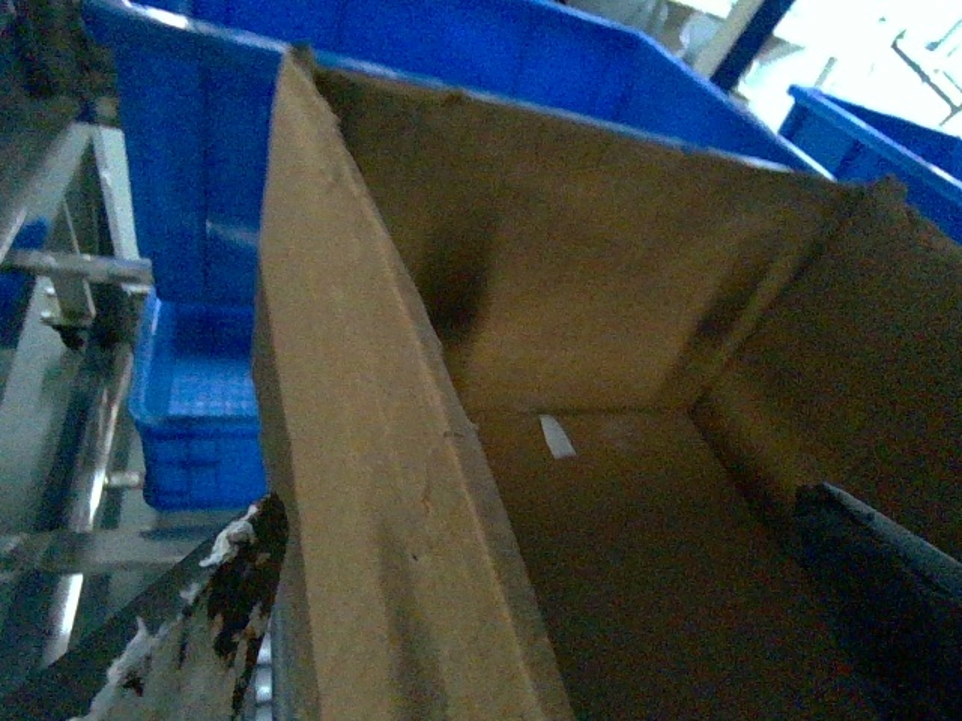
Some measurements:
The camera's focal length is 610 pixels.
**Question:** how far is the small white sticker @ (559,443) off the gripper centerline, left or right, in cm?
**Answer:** 3.5 right

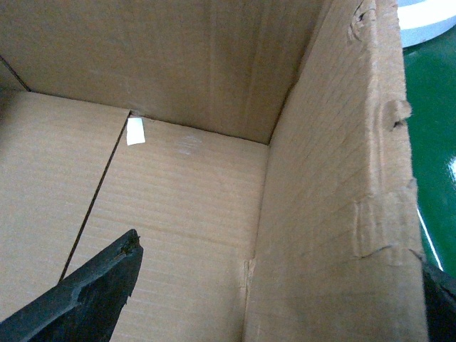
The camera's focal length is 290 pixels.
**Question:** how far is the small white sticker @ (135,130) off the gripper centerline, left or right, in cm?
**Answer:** 10.8 left

